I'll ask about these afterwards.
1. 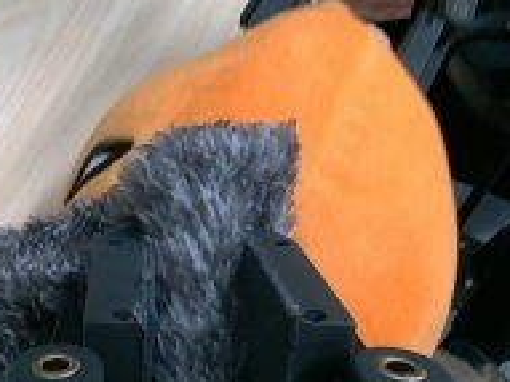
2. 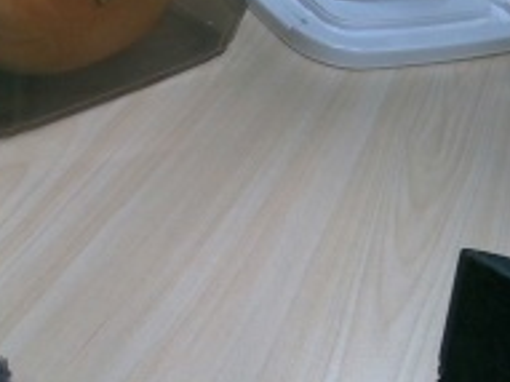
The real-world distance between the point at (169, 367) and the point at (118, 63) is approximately 159 millimetres.
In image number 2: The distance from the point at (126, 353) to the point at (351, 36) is 279 millimetres.
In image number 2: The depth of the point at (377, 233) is 283 millimetres.
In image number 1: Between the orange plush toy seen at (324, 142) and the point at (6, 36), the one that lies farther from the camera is the point at (6, 36).
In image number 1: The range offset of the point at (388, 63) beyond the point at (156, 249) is 67 millimetres.
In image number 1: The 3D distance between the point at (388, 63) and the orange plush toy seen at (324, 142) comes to 33 millimetres.
